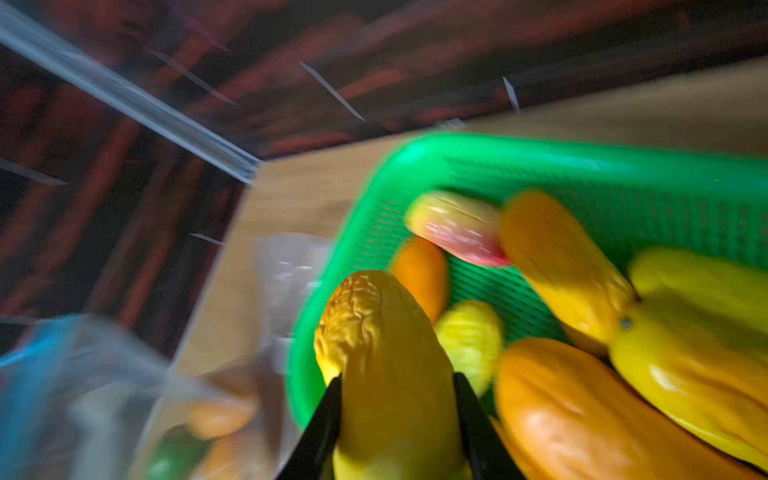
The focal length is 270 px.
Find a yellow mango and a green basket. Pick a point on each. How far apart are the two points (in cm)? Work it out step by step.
Yellow mango: pixel (377, 344), depth ≈ 8.7 cm
Green basket: pixel (641, 197), depth ≈ 16.4 cm
Gap across the image ≈ 16.7 cm
Depth gap = 16.4 - 8.7 = 7.7 cm
Straight-line distance = √(gap across the image² + depth gap²) = √(16.7² + 7.7²) = 18.4 cm
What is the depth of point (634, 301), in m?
0.163
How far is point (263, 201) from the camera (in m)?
0.620
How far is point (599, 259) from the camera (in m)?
0.175
